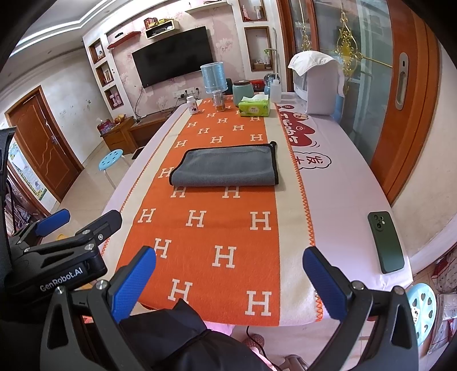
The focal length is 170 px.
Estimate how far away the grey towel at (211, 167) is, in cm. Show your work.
Actual span ≈ 29.9 cm
Endpoints: (173, 170), (276, 163)
Span in pixels = √((276 - 173)² + (170 - 163)²) = 103 px
Distance = focal length × actual span / span in pixels = 170 × 29.9 / 103 = 49.3 cm
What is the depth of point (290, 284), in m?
0.27
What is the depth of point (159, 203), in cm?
45.9
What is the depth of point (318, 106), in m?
0.63
